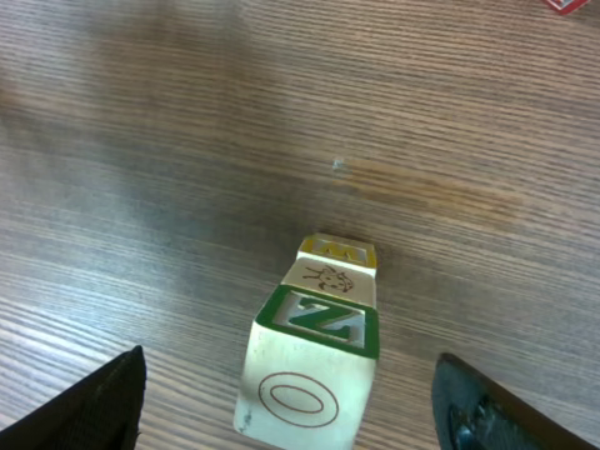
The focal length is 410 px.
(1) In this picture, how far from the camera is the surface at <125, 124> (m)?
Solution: 0.217 metres, roughly.
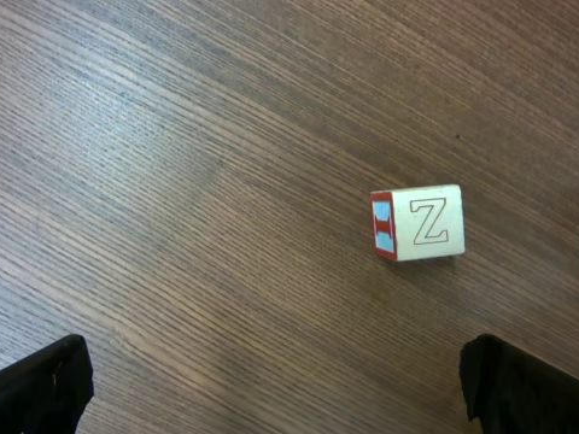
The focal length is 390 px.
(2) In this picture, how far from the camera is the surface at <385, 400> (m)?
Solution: 0.197 metres, roughly.
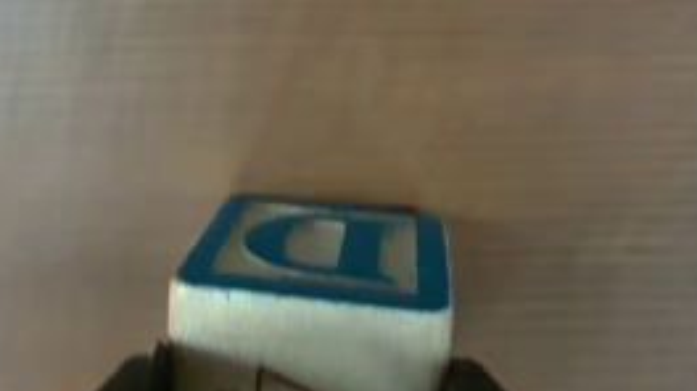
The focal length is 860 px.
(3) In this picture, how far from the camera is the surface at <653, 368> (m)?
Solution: 0.126 metres, roughly.
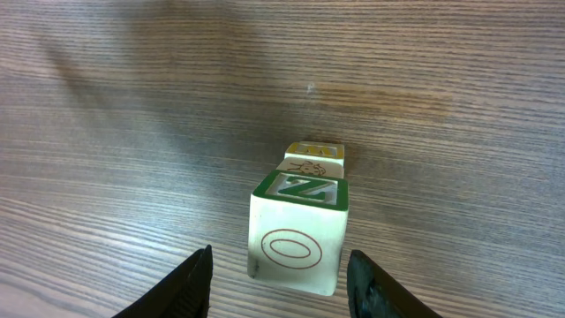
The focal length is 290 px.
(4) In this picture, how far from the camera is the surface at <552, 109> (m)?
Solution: 0.166 metres, roughly.
